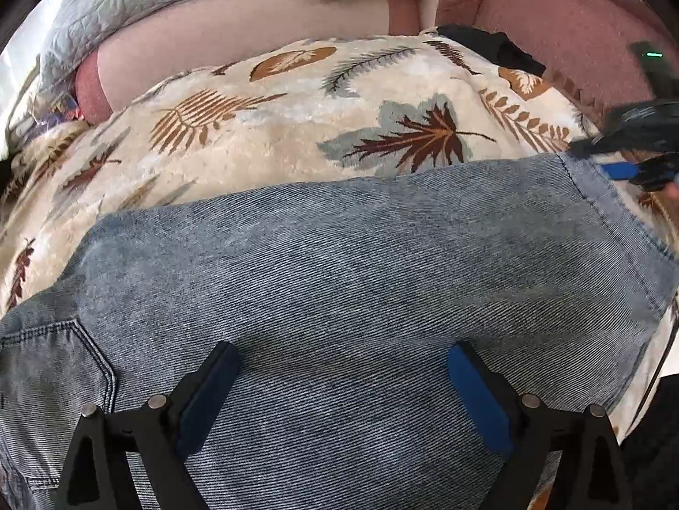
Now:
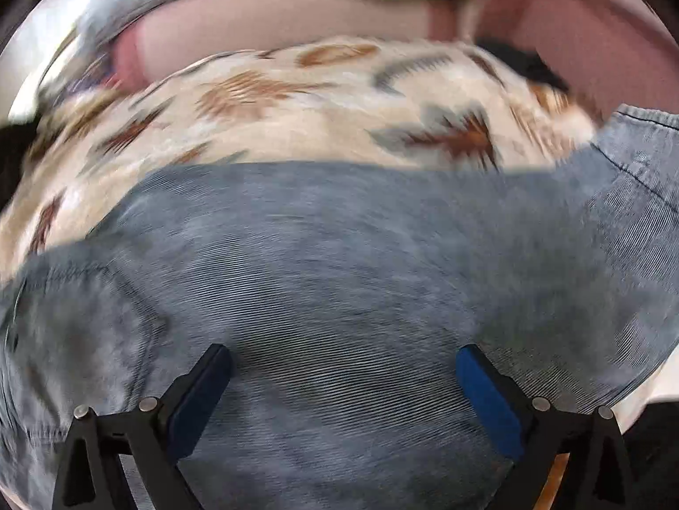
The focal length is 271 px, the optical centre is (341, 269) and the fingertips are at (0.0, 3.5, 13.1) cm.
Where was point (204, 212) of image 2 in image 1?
[148, 258]
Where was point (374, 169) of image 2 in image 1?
[312, 193]
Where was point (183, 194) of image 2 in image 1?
[129, 239]
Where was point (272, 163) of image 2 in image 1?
[207, 201]
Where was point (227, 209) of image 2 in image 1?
[168, 253]
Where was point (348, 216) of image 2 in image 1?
[288, 246]
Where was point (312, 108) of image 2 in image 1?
[258, 126]
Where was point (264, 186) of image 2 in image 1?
[200, 228]
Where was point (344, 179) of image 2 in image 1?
[277, 212]
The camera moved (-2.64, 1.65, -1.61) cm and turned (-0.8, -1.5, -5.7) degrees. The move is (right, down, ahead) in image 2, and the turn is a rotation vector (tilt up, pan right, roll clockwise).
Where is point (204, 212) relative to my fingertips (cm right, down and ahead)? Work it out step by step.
Match in image 1: (148, 258)
Lens distortion: too large to triangulate
Estimated depth ~ 15.0 cm
Right of the camera ~ -8.5 cm
Down from the camera ~ -3.6 cm
From the fingertips = (right, down, depth) - fingertips = (-8.5, -3.6, 15.0) - (0.0, 3.5, 13.1) = (-8.5, -7.1, 1.9) cm
Is that point where the fingertips would close? no
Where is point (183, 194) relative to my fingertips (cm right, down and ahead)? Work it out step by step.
Match in image 1: (129, 239)
Lens distortion: too large to triangulate
Estimated depth ~ 15.2 cm
Right of the camera ~ -10.4 cm
Down from the camera ~ -4.9 cm
From the fingertips = (right, down, depth) - fingertips = (-10.4, -4.9, 15.2) - (0.0, 3.5, 13.1) = (-10.4, -8.4, 2.1) cm
Is that point where the fingertips would close? no
